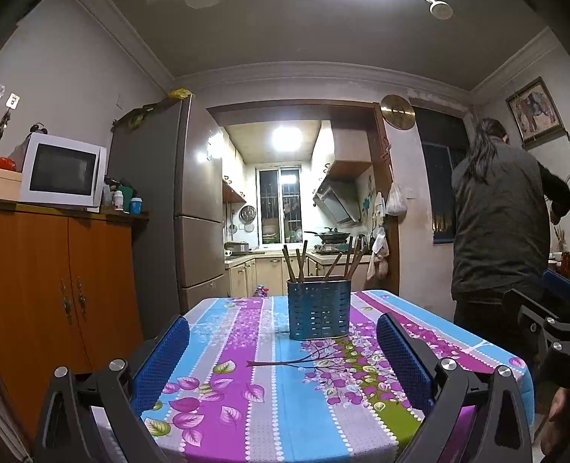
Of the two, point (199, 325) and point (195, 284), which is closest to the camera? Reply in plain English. Going with point (199, 325).
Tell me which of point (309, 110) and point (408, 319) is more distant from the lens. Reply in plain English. It would be point (309, 110).
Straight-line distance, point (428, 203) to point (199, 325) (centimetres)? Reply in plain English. Roughly 189.5 centimeters.
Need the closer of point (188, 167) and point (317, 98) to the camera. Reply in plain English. Point (188, 167) is the nearer one.
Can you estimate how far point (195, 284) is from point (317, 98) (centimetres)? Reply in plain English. It comes to 172.2 centimeters.
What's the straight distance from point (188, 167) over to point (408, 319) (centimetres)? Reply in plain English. ~115.8 centimeters
